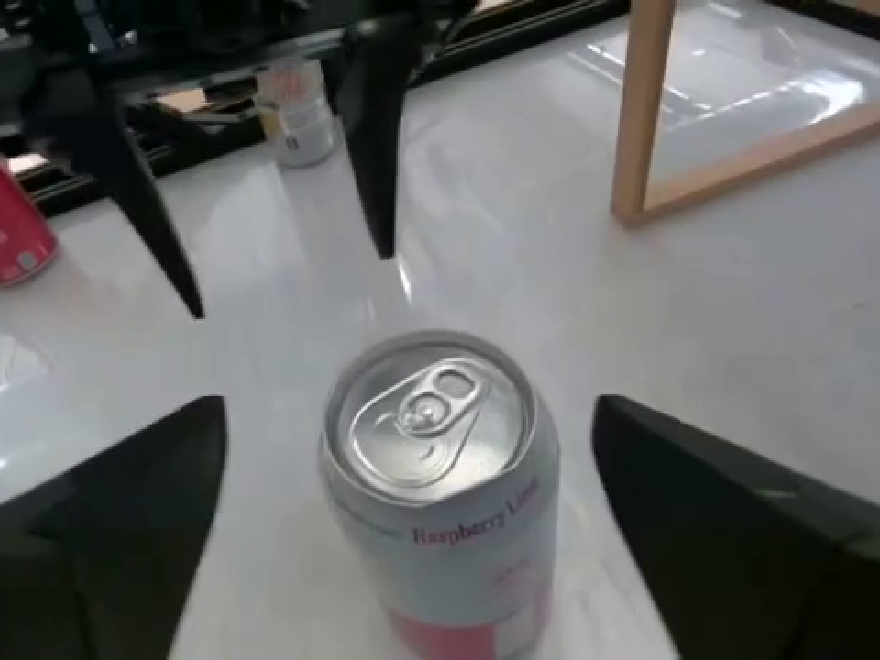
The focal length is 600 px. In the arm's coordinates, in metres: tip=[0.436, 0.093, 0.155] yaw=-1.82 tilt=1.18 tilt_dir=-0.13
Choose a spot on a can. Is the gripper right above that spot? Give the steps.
Can: at (440, 484)
Spot straight below the gripper: (450, 539)
Error right in the image ≈ 0.000 m
Error up in the image ≈ 0.007 m
Image right, in the arm's axes = (cos(yaw), sin(yaw)) = (cos(-1.82), sin(-1.82)) = (-0.247, -0.969)
Image up, in the arm's axes = (-sin(yaw), cos(yaw)) = (0.969, -0.247)
Move = error right * image right + error up * image up = 0.000 * (-0.247, -0.969) + 0.007 * (0.969, -0.247) = (0.007, -0.002) m
Target = tip + move = (0.436, 0.093) + (0.007, -0.002) = (0.443, 0.091) m
Distance to move = sqrt(0.007^2 + (-0.002)^2) = 0.007 m
Lined up (within 0.02 m)? 0.007 < 0.02, so yes
